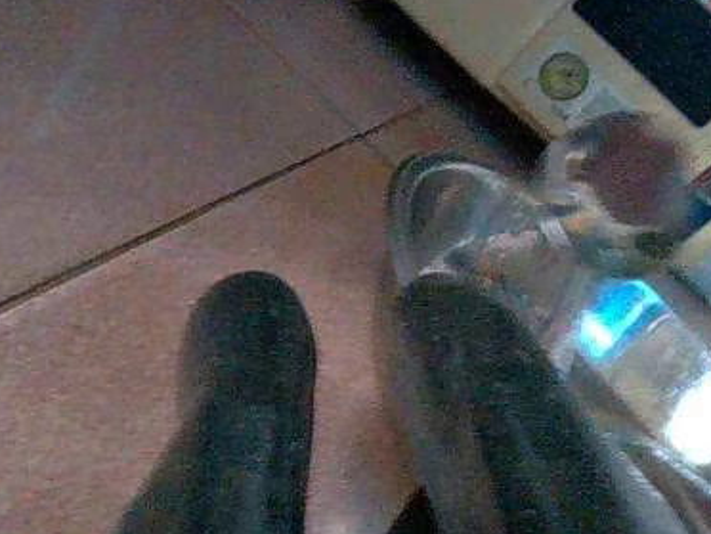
what depth is the spot at pixel (161, 267) at
[1] 23 cm
[2] 15 cm
[3] 37 cm
[4] 58 cm
-> [2] 15 cm
How big is the depth gap between the spot at pixel (144, 52) and the spot at pixel (520, 473)?
[1] 14 cm
[2] 9 cm
-> [1] 14 cm
Measure how far the spot at pixel (685, 362) and the spot at pixel (700, 41) are from each other.
[1] 4 cm
[2] 7 cm
[3] 13 cm
[4] 2 cm
-> [3] 13 cm
So how far away from us is the spot at pixel (685, 362) in this picture?
[1] 15 cm
[2] 5 cm
[3] 25 cm
[4] 9 cm
-> [3] 25 cm
The spot at pixel (700, 41) vs the spot at pixel (180, 133), which is nearer the lens?
[1] the spot at pixel (180, 133)
[2] the spot at pixel (700, 41)
-> [1] the spot at pixel (180, 133)
How far away does the spot at pixel (473, 67) sit from the point where this was shot?
[1] 33 cm
[2] 52 cm
-> [1] 33 cm
